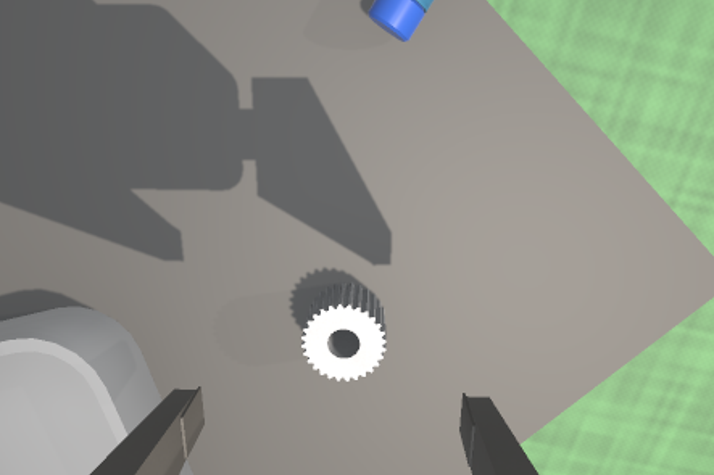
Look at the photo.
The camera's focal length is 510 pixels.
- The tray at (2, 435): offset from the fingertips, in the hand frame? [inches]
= 6.3 left, 2.7 down, 3.0 forward
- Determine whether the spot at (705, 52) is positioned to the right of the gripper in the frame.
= yes
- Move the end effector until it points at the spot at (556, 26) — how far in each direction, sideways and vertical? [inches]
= 2.9 right, 4.1 up
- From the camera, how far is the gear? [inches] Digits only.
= 8.1
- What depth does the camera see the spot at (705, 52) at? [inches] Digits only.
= 7.1
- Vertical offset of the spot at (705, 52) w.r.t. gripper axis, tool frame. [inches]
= 3.7 up
